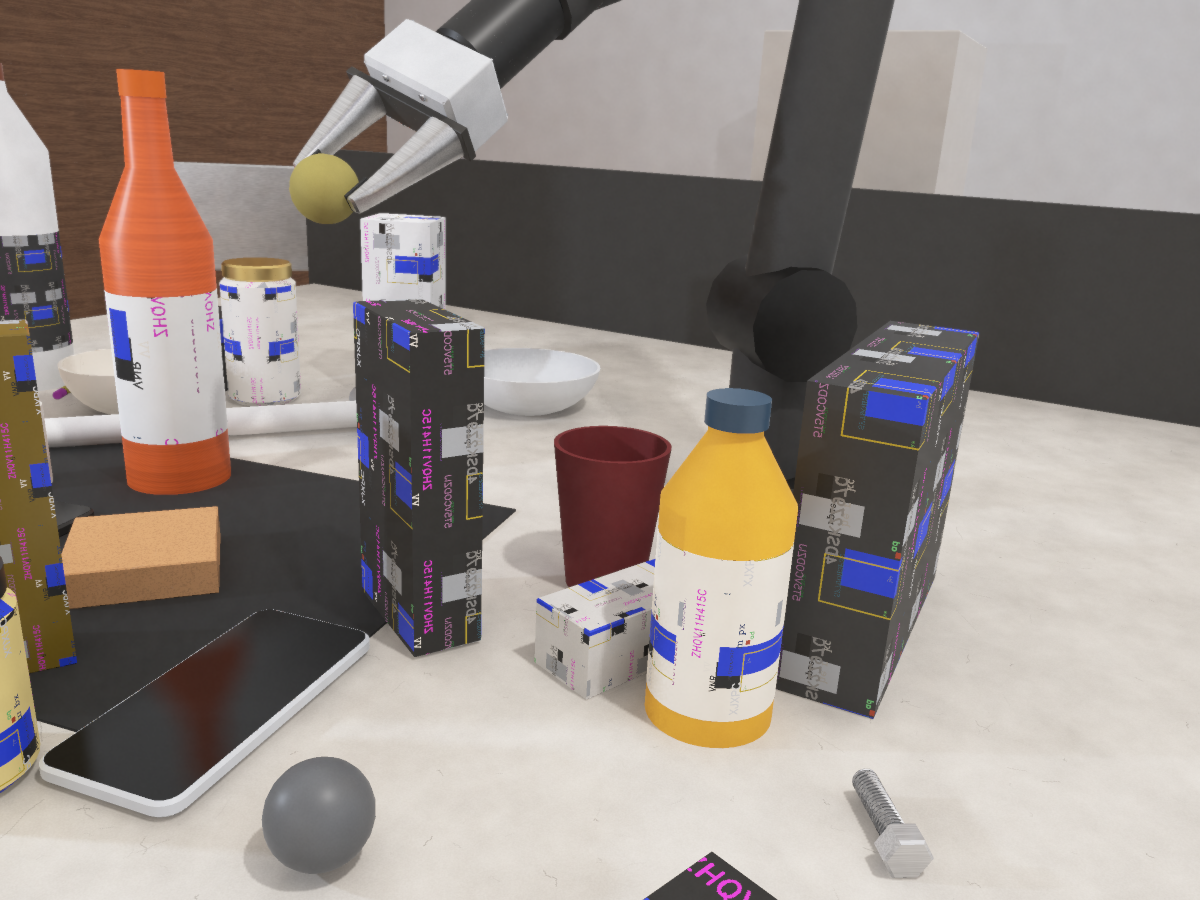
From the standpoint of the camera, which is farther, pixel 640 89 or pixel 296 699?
pixel 640 89

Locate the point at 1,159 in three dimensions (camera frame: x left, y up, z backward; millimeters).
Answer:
(561, 272, -889)

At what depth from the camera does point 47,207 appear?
935 mm

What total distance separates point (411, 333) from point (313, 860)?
23.6cm

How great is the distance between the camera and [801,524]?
478mm

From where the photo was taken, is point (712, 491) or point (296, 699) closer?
point (712, 491)

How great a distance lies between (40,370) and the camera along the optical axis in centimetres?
95.9

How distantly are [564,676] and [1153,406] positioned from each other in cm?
87.6

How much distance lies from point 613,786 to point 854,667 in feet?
0.467

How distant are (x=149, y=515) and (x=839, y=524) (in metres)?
0.444

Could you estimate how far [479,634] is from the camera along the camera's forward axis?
537 mm

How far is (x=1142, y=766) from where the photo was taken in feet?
1.517

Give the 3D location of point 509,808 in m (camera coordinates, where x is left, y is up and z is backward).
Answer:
(0.039, -0.155, -0.411)

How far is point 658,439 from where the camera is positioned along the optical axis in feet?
1.995

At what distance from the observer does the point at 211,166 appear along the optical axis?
2.477 meters

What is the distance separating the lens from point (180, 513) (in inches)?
24.86

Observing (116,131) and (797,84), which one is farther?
(116,131)
